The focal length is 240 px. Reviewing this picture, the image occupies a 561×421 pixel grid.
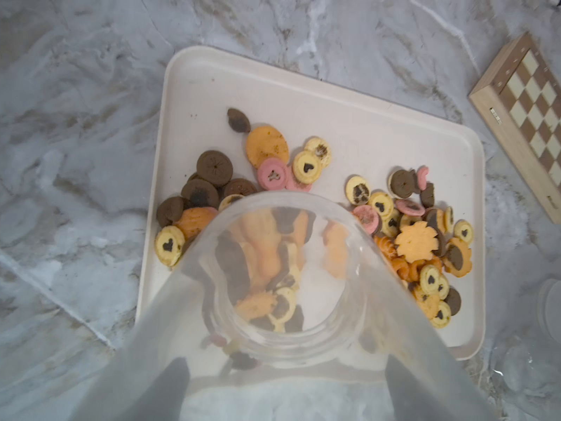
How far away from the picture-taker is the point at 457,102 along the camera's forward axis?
12.36 inches

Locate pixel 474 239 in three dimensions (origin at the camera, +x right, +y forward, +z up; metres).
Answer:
(0.255, 0.298, -0.036)

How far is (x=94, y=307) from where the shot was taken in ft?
0.601

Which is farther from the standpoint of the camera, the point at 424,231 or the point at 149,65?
the point at 424,231

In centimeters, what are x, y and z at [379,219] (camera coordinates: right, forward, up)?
(10.6, 24.7, -1.0)

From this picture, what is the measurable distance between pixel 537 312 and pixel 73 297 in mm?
557

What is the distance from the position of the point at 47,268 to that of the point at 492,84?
0.495m

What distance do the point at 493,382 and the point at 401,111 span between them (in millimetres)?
349

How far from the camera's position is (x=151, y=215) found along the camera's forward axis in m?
0.192

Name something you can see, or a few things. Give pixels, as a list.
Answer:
- jar (283, 272)

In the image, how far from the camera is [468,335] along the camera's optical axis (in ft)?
0.926

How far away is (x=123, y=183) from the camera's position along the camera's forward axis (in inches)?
7.73

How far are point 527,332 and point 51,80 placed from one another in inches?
23.59

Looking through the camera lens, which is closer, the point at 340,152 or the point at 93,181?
the point at 93,181

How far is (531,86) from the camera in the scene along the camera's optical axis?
0.316 m

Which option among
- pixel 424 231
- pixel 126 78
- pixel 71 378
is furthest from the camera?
pixel 424 231

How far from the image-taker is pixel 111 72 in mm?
201

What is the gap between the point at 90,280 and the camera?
0.184 metres
